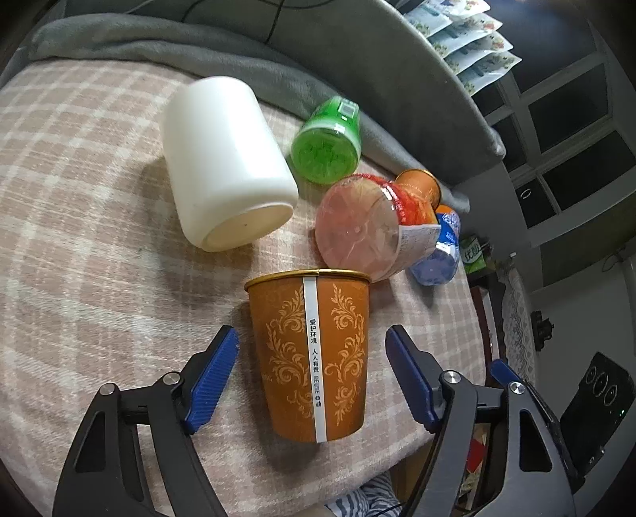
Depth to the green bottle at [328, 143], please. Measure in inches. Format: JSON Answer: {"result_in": 7.9}
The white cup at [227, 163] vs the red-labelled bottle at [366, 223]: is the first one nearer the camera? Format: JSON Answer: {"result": true}
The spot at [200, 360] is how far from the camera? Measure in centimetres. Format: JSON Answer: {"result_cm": 8.4}
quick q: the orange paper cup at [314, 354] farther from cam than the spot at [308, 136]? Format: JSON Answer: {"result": false}
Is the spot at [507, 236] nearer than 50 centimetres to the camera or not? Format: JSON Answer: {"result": false}
